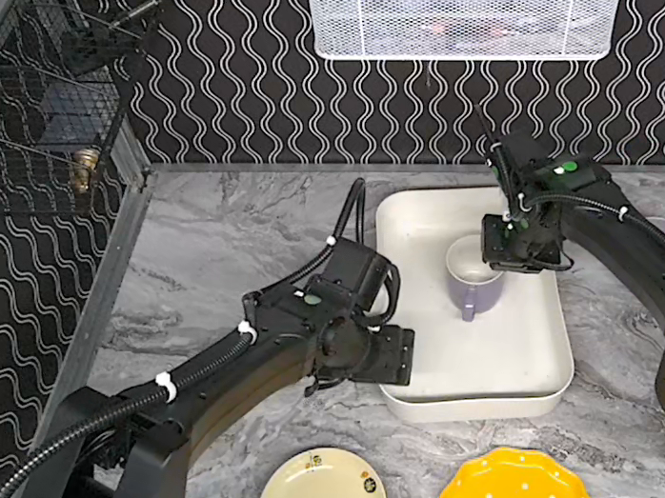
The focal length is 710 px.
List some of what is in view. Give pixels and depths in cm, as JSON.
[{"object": "cream plate with characters", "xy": [318, 495], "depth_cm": 85.5}]
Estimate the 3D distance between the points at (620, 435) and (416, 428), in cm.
26.7
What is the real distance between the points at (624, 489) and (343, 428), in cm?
36.6
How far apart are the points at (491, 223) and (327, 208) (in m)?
0.359
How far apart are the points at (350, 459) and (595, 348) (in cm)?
37.9
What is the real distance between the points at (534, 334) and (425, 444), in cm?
22.4
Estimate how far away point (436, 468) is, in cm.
90.2
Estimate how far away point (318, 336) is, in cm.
63.3
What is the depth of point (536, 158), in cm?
81.1
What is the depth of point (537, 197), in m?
0.739
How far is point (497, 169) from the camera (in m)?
0.829
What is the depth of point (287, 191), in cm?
119.6
